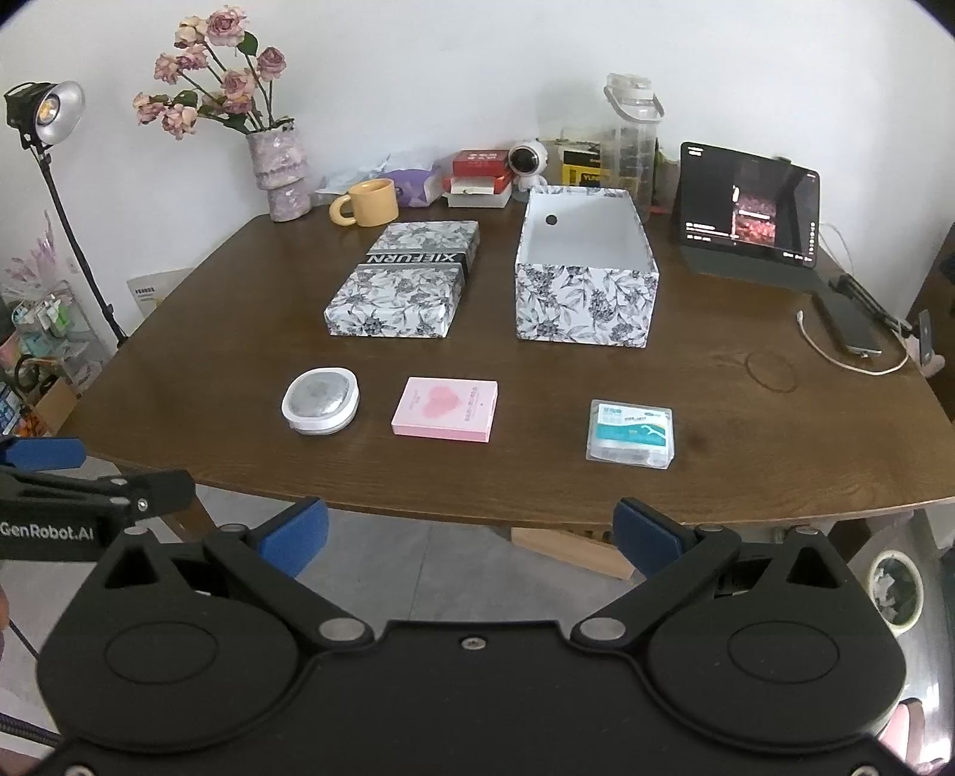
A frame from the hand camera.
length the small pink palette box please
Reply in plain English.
Around 92 mm long.
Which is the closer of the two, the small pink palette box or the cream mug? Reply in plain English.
Closer: the small pink palette box
